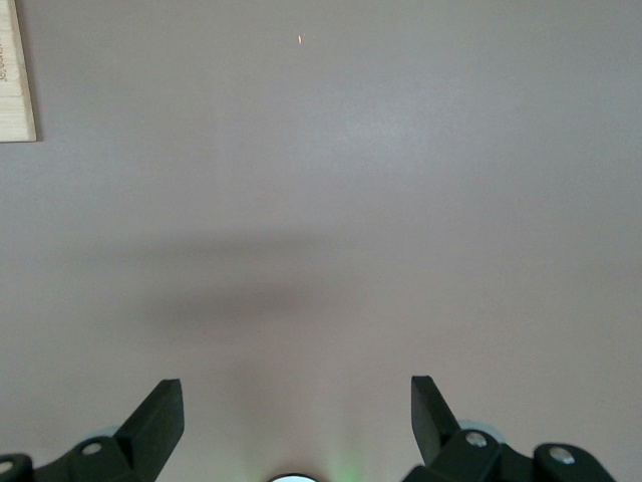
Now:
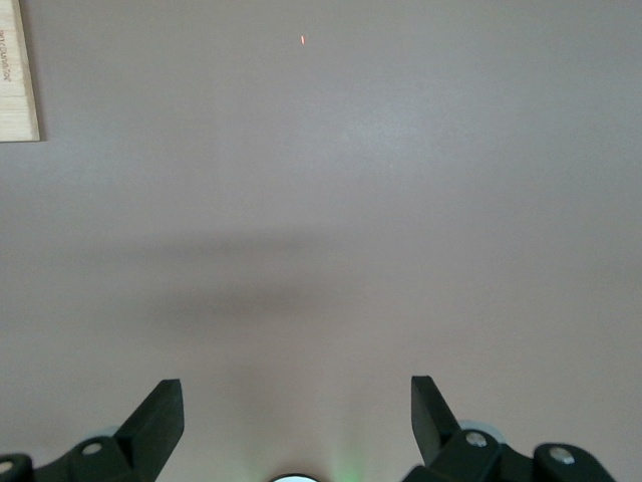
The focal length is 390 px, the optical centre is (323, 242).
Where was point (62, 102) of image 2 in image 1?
[59, 103]
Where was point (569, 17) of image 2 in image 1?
[565, 17]
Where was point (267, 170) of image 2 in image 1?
[264, 170]
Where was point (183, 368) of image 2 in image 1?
[182, 368]
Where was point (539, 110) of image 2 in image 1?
[535, 110]
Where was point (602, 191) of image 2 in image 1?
[598, 190]
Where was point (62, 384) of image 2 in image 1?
[60, 384]
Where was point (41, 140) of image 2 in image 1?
[38, 140]
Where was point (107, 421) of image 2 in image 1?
[107, 421]
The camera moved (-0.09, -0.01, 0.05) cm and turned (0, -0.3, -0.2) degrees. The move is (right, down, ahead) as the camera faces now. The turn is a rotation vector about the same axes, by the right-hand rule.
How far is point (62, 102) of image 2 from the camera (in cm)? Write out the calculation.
Same point in image 1: (59, 103)
Lens distortion: small
Corrected for the turn = (59, 103) rotated by (0, 0.3, 0.2) degrees = (62, 103)
Parallax in y = 103 − 102 = 1 px, too small to triangulate
Estimated depth ≈ 59.3 cm
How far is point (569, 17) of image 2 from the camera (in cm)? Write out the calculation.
Same point in image 1: (565, 17)
Lens distortion: small
Corrected for the turn = (565, 17) rotated by (0, 0.3, 0.2) degrees = (569, 17)
Parallax in x = 569 − 569 = 0 px, too small to triangulate
Estimated depth ≈ 57.0 cm
